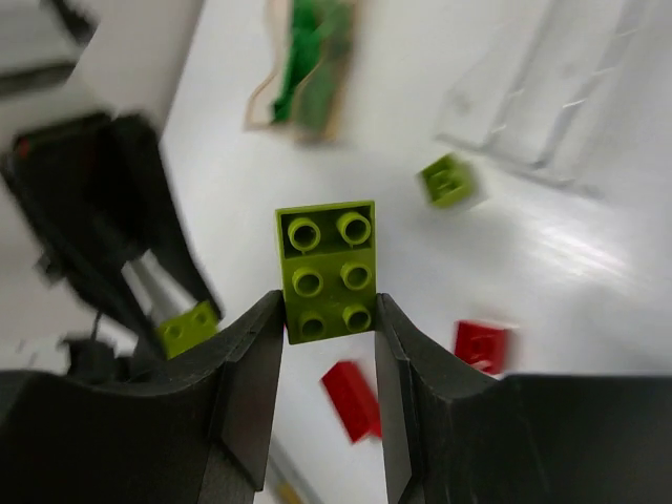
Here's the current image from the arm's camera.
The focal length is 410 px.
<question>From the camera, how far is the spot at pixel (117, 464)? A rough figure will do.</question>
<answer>approx. 47 millimeters</answer>
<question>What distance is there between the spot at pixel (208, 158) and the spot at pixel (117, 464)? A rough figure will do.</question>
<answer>approx. 613 millimeters</answer>
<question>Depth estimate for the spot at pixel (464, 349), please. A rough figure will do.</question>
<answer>approx. 292 millimeters</answer>
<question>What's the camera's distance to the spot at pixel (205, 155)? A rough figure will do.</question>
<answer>approx. 617 millimeters</answer>
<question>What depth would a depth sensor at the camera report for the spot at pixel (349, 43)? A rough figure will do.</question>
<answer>approx. 430 millimeters</answer>
